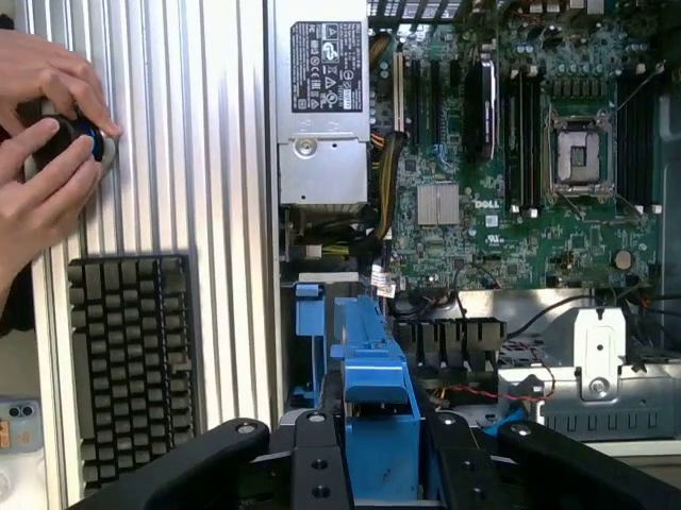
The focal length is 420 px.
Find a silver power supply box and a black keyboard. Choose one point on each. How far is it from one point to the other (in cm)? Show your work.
Silver power supply box: at (322, 36), depth ≈ 29.5 cm
Black keyboard: at (131, 303), depth ≈ 43.7 cm
Difference across the image ≈ 29.1 cm
Depth difference = 43.7 − 29.5 = 14.2 cm
Straight-line distance = √(difference across the image² + depth difference²) = √(29.1² + 14.2²) = 32.4 cm
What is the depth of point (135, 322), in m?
0.441
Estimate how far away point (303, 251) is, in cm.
33.0
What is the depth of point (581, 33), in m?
0.446
